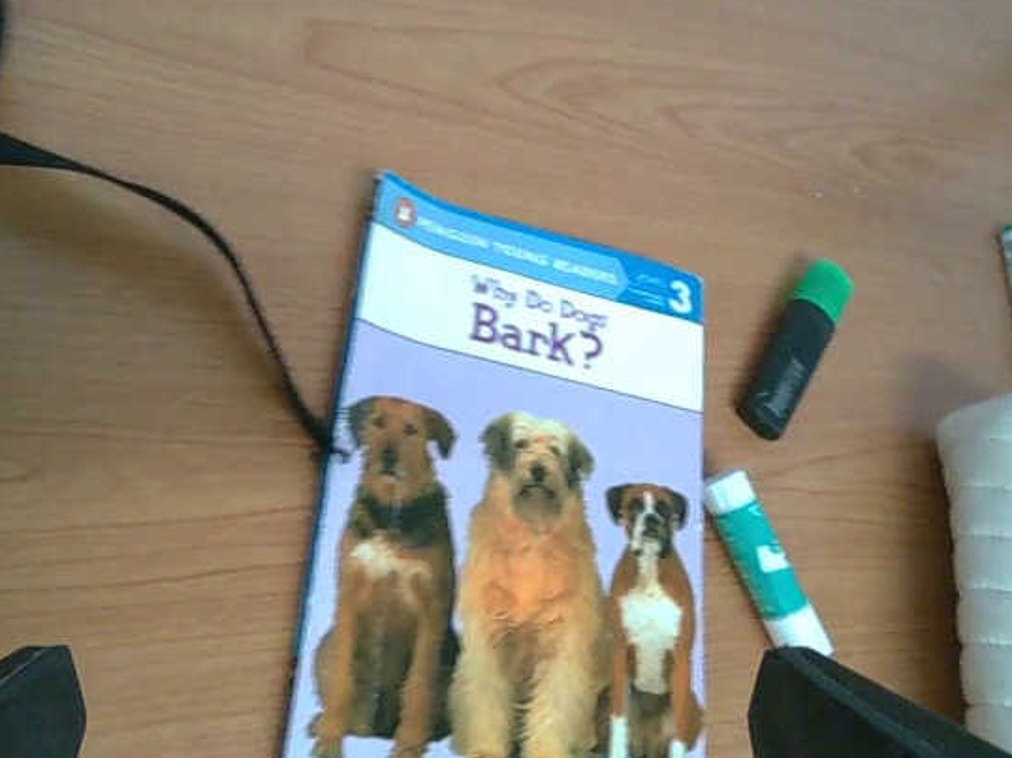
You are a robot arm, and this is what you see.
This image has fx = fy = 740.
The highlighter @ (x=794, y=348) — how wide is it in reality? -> I'd put it at 2.5 cm.
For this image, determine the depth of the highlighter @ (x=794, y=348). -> I'd estimate 34.1 cm.
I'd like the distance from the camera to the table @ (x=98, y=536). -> Roughly 21.7 cm.
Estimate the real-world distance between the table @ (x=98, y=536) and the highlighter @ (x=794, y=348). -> The distance is about 30.7 cm.
